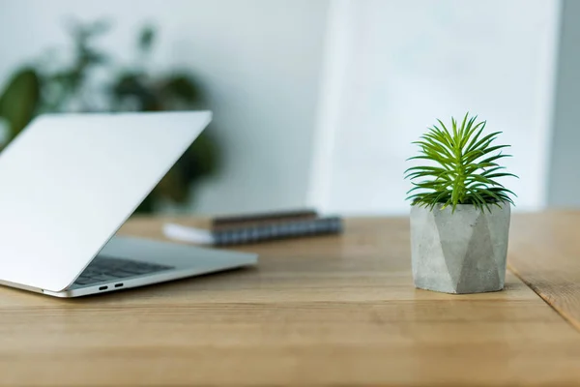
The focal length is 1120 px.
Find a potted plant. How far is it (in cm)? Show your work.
Location: (459, 210)
Edge pixels: (459, 291), (465, 115)
Apparent span = √((465 - 459)² + (291 - 115)²) = 176 px
Actual span ≈ 14.9 cm
Distance from the camera = focal length · actual span / apparent span = 1120 · 14.9 / 176 = 94.8 cm
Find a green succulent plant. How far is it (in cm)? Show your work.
Location: (459, 167)
Edge pixels: (405, 172), (510, 156)
Apparent span = √((510 - 405)² + (172 - 156)²) = 106 px
Actual span ≈ 9.0 cm
Distance from the camera = focal length · actual span / apparent span = 1120 · 9.0 / 106 = 95.1 cm
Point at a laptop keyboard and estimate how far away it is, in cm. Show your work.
Location: (115, 270)
Edge pixels: (76, 279), (172, 266)
Apparent span = √((172 - 76)² + (279 - 266)²) = 97 px
Actual span ≈ 8.9 cm
Distance from the camera = focal length · actual span / apparent span = 1120 · 8.9 / 97 = 102.8 cm
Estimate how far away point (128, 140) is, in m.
1.031
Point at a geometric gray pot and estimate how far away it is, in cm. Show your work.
Location: (459, 248)
Edge pixels: (411, 251), (507, 245)
Apparent span = √((507 - 411)² + (251 - 245)²) = 96 px
Actual span ≈ 8.1 cm
Distance from the camera = focal length · actual span / apparent span = 1120 · 8.1 / 96 = 94.5 cm
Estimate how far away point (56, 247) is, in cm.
97.3
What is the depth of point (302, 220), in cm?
138.9
